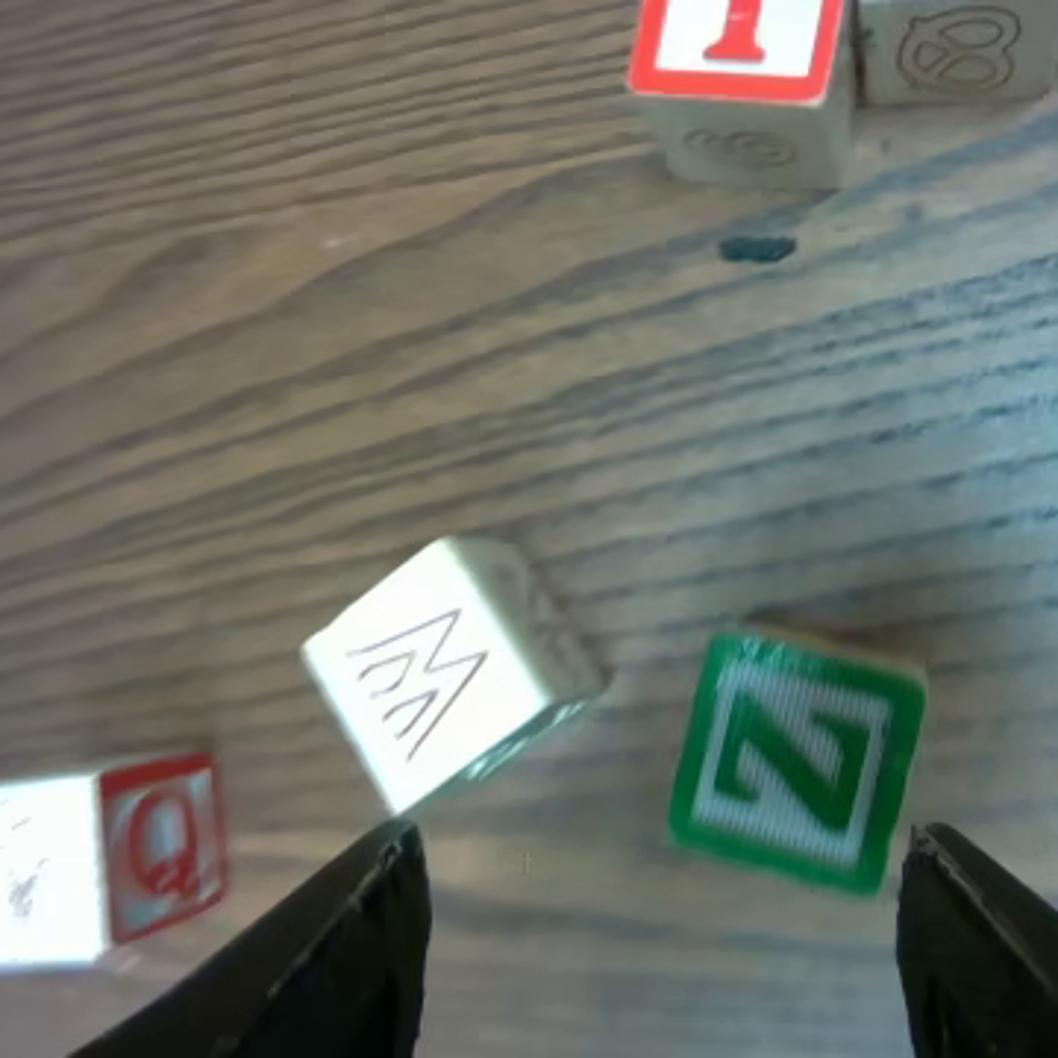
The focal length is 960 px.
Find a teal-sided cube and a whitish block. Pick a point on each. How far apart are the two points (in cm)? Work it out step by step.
Teal-sided cube: pixel (806, 706), depth ≈ 12.6 cm
Whitish block: pixel (454, 671), depth ≈ 14.0 cm
Offset in the image plane ≈ 5.0 cm
Depth offset = 14.0 − 12.6 = 1.4 cm
Total distance = √(offset in the image plane² + depth offset²) = √(5.0² + 1.4²) = 5.2 cm
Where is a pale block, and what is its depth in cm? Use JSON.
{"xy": [950, 54], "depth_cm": 14.3}
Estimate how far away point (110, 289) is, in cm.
19.9
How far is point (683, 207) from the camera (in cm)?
16.8
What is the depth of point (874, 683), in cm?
12.4
